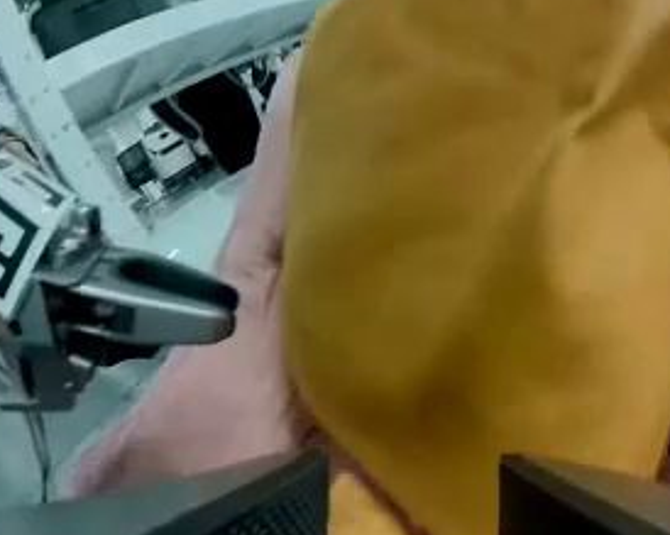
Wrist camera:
From the camera's viewpoint, the farther of the spot at x=91, y=343 and the spot at x=426, y=13 is the spot at x=91, y=343.
In camera coordinates, the spot at x=233, y=282 has a depth of 50.4 cm.
A straight line from the spot at x=480, y=52 to the spot at x=91, y=343 would be 28.4 cm long.
The estimated depth of the spot at x=108, y=480 from the camera is 39.4 cm.
The spot at x=99, y=291 has a depth from the camera of 20.8 cm.
The image puts the spot at x=431, y=172 at a depth of 19.4 cm.
The real-world distance between the spot at x=99, y=291 and the spot at x=233, y=282 is approximately 29.6 cm.
